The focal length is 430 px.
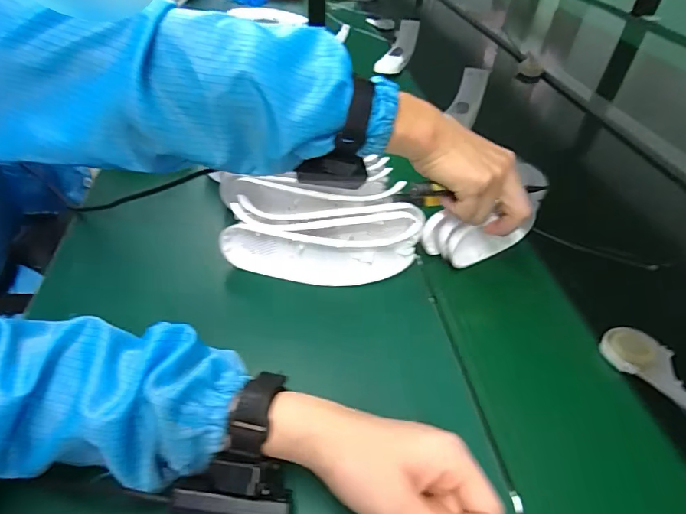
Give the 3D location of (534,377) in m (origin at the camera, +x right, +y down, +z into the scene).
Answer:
(0.176, 0.112, 0.412)

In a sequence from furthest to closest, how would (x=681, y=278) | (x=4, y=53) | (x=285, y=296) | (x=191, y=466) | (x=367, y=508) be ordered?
1. (x=681, y=278)
2. (x=285, y=296)
3. (x=4, y=53)
4. (x=191, y=466)
5. (x=367, y=508)

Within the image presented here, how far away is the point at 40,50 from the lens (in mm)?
301

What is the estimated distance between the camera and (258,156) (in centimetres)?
36.6

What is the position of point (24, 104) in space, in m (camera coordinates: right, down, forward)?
(-0.244, -0.117, 0.317)

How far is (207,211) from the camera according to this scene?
542 millimetres

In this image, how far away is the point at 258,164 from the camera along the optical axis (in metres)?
0.382

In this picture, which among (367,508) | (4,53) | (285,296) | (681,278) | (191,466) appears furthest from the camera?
(681,278)

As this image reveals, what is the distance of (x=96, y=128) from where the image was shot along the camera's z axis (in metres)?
0.322

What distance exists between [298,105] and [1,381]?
0.271m

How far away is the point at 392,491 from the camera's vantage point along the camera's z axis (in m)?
0.234

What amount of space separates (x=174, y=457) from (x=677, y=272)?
2.864 feet

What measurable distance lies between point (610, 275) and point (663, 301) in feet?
0.293

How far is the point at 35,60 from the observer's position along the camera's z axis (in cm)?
30.4

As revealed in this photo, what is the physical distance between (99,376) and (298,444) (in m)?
0.131

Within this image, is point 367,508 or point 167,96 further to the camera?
point 167,96

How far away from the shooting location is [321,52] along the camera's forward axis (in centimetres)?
34.7

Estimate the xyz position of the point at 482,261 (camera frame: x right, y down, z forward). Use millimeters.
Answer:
(153, 5, 485)

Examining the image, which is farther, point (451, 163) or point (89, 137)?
point (451, 163)

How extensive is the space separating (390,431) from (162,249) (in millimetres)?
410

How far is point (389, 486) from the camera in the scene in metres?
0.235

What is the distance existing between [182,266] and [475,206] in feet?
1.238

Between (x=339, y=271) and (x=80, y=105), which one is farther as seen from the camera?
(x=339, y=271)
